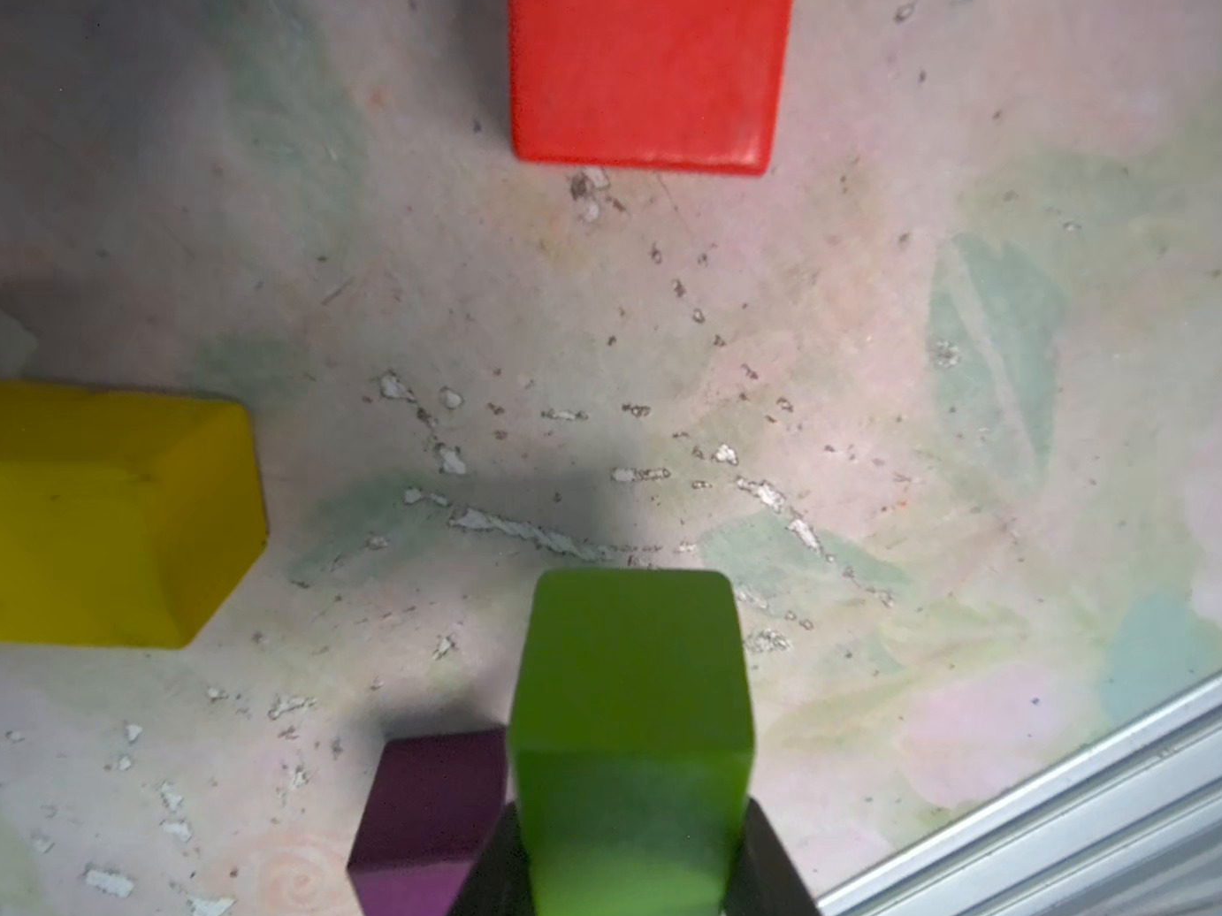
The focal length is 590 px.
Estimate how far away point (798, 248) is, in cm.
9.7
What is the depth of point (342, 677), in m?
0.126
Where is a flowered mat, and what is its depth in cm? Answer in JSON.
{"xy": [1086, 362], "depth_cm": 11.1}
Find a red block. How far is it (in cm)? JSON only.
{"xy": [648, 30], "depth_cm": 5.9}
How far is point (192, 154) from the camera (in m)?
0.084
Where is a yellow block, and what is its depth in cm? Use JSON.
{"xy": [9, 507], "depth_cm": 7.6}
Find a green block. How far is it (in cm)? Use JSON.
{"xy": [630, 682], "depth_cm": 7.6}
